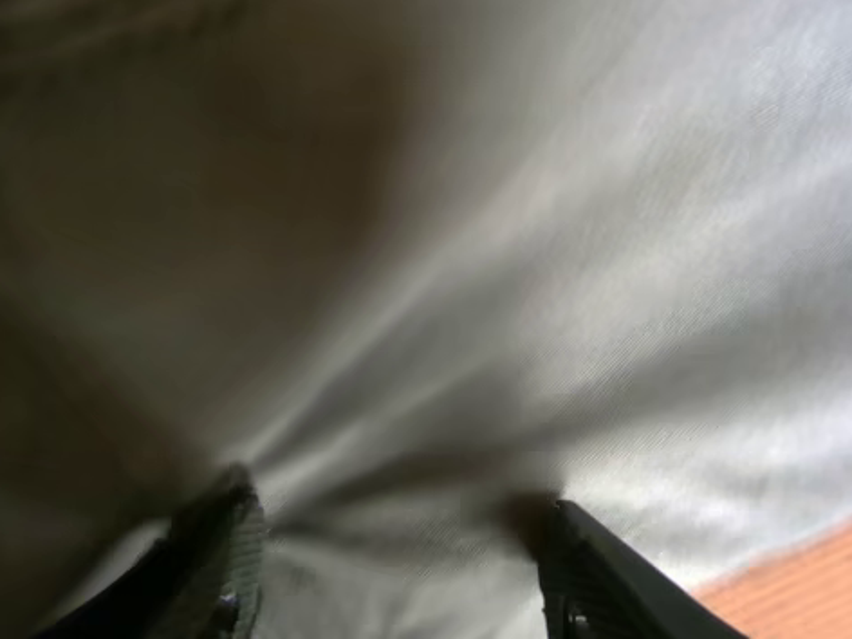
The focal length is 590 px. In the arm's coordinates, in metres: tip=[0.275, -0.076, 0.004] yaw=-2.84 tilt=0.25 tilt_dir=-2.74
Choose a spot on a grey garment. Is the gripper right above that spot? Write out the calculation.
Grey garment: at (435, 250)
Where the gripper would land: (375, 453)
Error right in the image ≈ 0.010 m
Error up in the image ≈ 0.040 m
Image right, in the arm's axes = (cos(yaw), sin(yaw)) = (cos(-2.84), sin(-2.84)) = (-0.955, -0.297)
Image up, in the arm's axes = (-sin(yaw), cos(yaw)) = (0.297, -0.955)
Move = error right · image right + error up · image up = 0.010 · (-0.955, -0.297) + 0.040 · (0.297, -0.955) = (0.002, -0.041) m
Goal = tip + move = (0.275, -0.076) + (0.002, -0.041) = (0.277, -0.117) m
Length of the move = √(0.002² + (-0.041)²) = 0.041 m
Lined up (within 0.02 m)? 0.041 ≥ 0.02, so no
